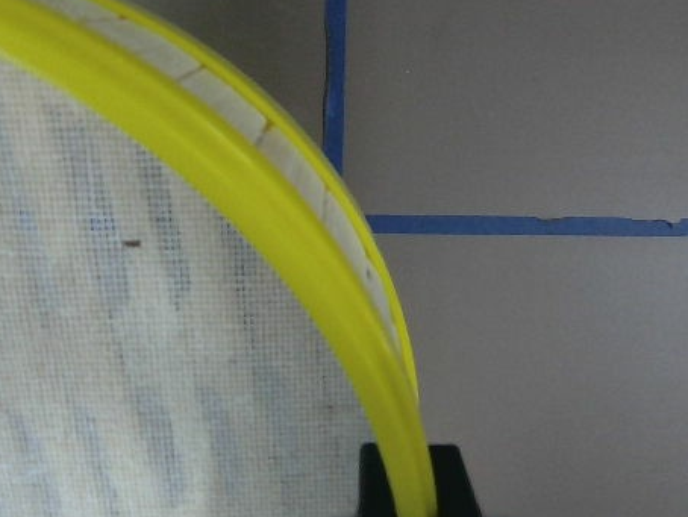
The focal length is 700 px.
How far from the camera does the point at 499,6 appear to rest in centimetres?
33.4

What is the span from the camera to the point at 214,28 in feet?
1.07

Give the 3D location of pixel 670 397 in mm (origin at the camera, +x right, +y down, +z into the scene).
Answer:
(185, 79, 396)

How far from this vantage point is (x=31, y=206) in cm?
14.0

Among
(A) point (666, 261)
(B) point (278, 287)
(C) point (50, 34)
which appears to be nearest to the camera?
(C) point (50, 34)

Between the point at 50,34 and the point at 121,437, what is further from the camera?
the point at 121,437

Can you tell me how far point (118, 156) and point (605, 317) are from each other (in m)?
0.31

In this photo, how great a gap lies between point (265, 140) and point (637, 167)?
11.73 inches

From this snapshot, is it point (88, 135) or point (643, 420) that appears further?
point (643, 420)

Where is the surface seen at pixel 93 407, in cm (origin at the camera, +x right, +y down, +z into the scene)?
(-5.5, 3.2, 15.6)

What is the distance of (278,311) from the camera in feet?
0.49

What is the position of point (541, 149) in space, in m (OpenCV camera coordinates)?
(0.101, -0.056, 0.354)

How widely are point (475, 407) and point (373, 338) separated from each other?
11.35 inches

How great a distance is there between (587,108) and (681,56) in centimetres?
5.5

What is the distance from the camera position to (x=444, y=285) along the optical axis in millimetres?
368

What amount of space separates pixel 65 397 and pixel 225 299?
0.04 metres

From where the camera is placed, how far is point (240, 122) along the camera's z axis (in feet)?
0.37

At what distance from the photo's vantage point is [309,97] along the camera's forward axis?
13.30 inches

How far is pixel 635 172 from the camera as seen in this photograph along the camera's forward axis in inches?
14.23

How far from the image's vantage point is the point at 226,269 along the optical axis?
0.478 feet

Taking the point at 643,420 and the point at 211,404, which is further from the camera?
the point at 643,420

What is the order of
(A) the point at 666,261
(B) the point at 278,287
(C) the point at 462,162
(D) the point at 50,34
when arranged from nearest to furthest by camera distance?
1. (D) the point at 50,34
2. (B) the point at 278,287
3. (C) the point at 462,162
4. (A) the point at 666,261
